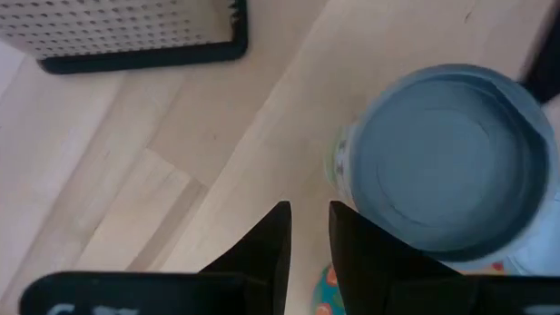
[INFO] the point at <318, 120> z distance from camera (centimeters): 17.6
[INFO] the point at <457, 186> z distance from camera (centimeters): 9.4
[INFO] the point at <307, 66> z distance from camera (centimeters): 17.6
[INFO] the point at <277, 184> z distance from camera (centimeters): 17.8
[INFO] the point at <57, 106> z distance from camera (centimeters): 18.2
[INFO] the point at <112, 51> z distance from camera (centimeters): 16.5
